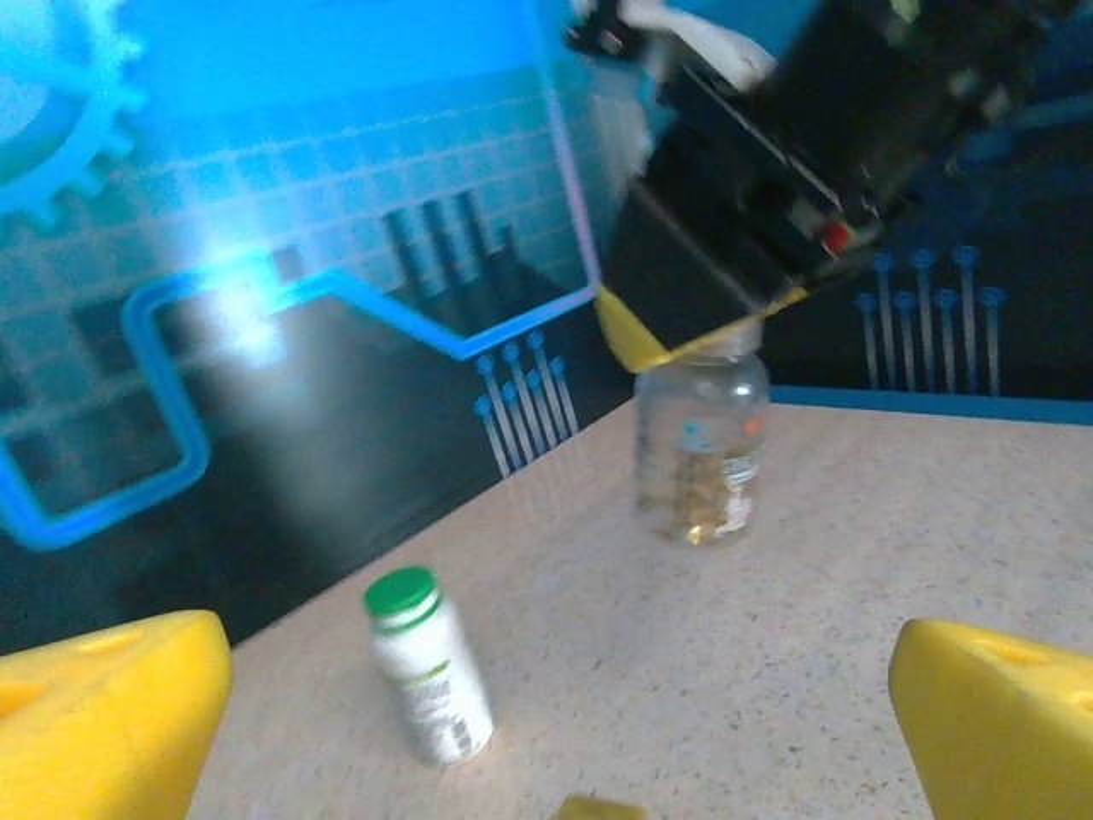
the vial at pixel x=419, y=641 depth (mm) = 344
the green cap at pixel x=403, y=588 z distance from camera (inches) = 13.9
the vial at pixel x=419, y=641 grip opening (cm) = 4.5
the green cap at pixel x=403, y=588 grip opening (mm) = 37
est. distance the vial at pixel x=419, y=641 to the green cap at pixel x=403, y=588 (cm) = 2.8
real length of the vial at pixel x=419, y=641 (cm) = 11.3
